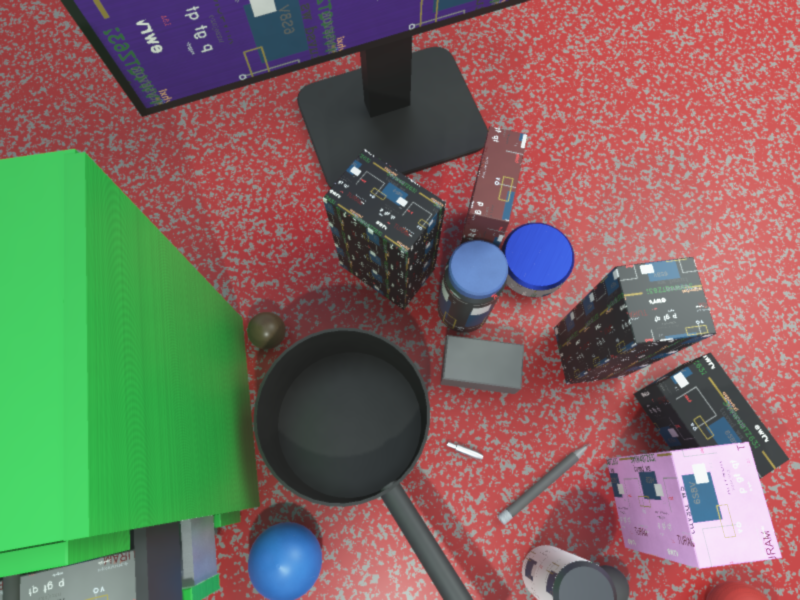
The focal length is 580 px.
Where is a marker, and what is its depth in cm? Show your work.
Location: (541, 485)
Edges: (500, 521), (589, 443)
Size in the image = √((589 − 500)² + (521 − 443)²) = 118 px
True size ≈ 12.9 cm
Depth = focal length × true size ÷ size in the image = 580 × 12.9 ÷ 118 = 63.4 cm
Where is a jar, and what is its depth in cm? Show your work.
Location: (471, 285)
Edges: (445, 272), (496, 299)
Size in the image = √((496 − 445)² + (299 − 272)²) = 58 px
True size ≈ 5.7 cm
Depth = focal length × true size ÷ size in the image = 580 × 5.7 ÷ 58 = 57.0 cm
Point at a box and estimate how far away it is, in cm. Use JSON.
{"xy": [385, 227], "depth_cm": 52.7}
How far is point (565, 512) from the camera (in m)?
0.622
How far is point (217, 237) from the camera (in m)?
0.716
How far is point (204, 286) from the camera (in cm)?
54.6
